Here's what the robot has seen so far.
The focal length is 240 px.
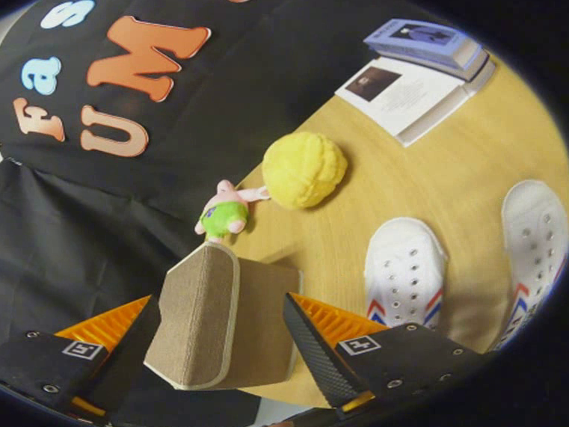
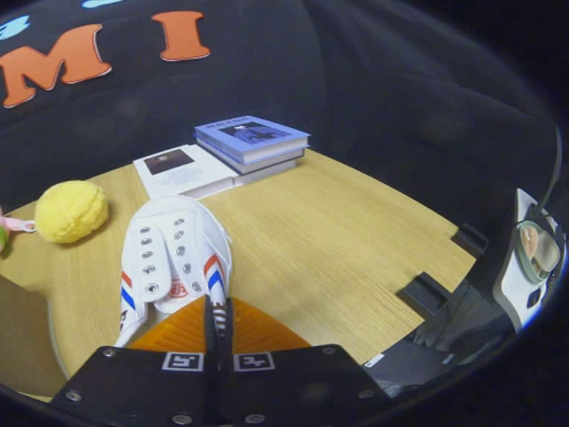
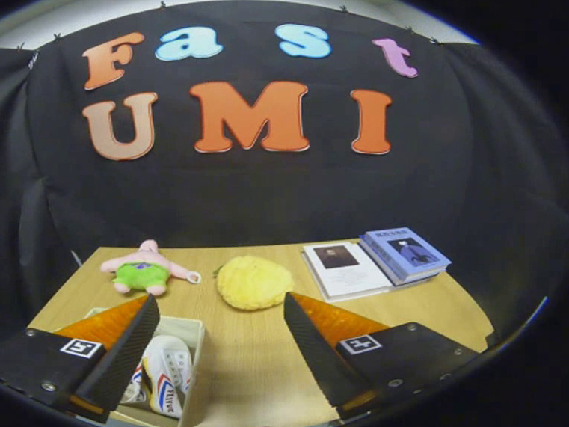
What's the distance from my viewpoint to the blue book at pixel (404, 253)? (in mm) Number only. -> 675
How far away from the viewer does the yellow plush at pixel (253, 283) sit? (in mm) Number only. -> 490
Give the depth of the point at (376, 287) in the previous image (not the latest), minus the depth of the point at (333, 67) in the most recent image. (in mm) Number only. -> -367
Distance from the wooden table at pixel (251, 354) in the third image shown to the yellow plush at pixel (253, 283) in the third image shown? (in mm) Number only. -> 173
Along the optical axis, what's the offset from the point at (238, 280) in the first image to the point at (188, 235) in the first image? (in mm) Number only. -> 874
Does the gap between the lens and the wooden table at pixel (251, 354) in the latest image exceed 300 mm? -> Yes
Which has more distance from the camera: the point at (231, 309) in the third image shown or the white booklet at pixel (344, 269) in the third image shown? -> white booklet at pixel (344, 269) in the third image shown
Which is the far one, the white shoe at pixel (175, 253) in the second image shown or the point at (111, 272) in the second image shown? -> point at (111, 272) in the second image shown
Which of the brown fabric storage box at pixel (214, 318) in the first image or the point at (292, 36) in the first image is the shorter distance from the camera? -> brown fabric storage box at pixel (214, 318) in the first image
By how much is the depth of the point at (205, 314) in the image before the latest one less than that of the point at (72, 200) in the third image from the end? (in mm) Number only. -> 711
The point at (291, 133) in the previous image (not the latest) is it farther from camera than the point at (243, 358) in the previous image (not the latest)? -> Yes
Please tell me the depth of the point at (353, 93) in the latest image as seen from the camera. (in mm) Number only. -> 705
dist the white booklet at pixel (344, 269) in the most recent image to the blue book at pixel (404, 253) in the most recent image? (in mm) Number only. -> 201
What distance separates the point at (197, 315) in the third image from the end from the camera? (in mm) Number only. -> 232
